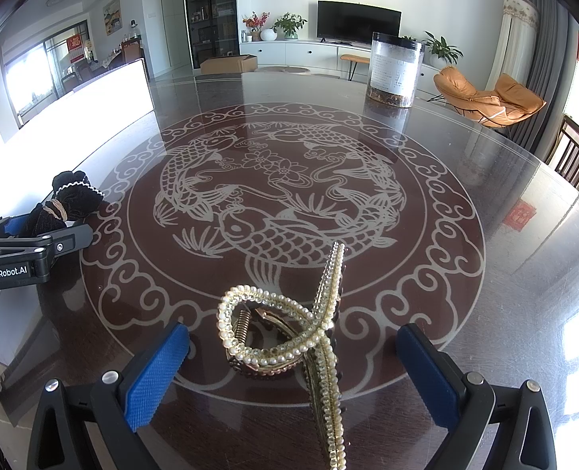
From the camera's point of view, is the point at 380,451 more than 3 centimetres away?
yes
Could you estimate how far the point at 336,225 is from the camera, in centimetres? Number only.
15.9
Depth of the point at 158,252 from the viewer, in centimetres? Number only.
14.5
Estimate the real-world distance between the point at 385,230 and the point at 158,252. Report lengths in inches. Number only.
6.0
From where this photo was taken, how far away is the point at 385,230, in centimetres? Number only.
15.6
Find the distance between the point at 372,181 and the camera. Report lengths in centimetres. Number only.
19.0
